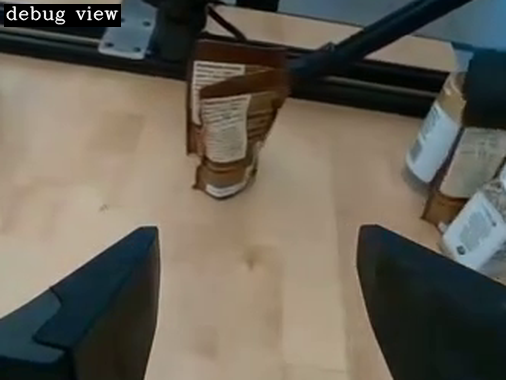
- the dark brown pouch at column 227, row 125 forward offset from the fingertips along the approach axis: 11 inches
